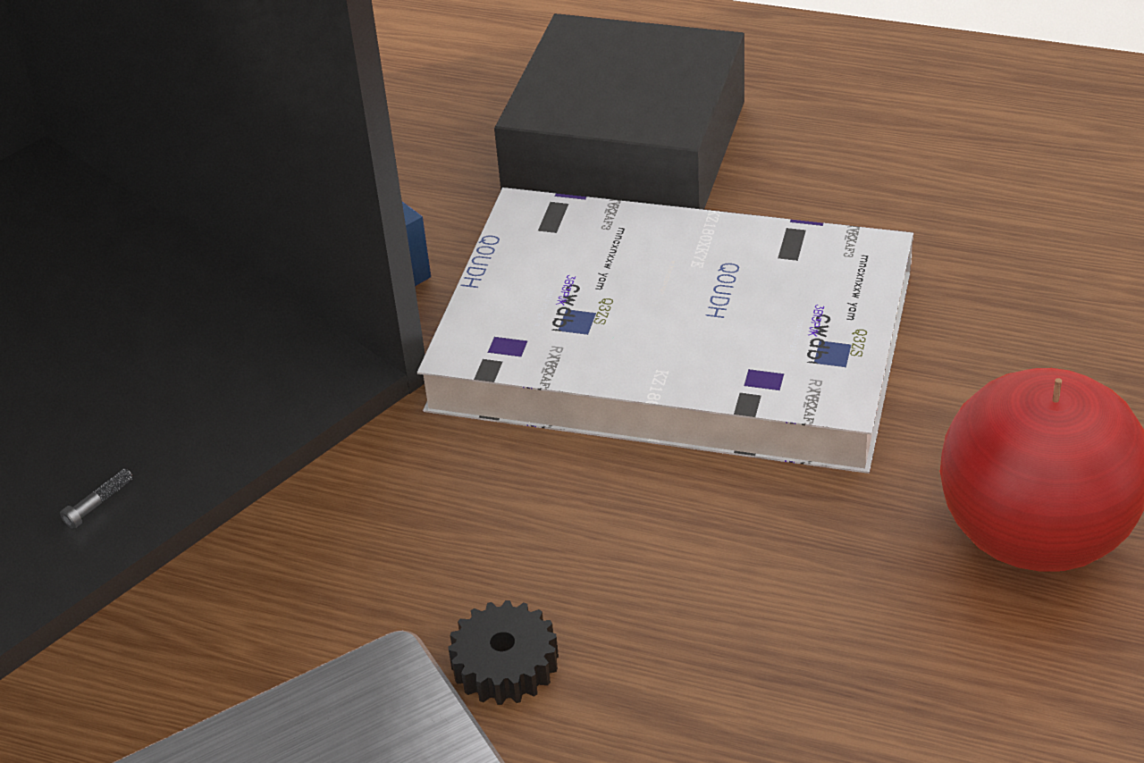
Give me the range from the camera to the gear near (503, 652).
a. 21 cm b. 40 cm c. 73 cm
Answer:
c
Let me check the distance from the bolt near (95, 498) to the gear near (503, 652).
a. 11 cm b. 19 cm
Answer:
b
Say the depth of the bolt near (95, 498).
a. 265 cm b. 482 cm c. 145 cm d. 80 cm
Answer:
d
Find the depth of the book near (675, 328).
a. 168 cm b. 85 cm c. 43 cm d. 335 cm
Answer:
b
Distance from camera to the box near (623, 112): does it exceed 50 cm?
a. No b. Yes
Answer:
b
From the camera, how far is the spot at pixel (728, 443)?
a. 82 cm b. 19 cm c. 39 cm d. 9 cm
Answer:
a
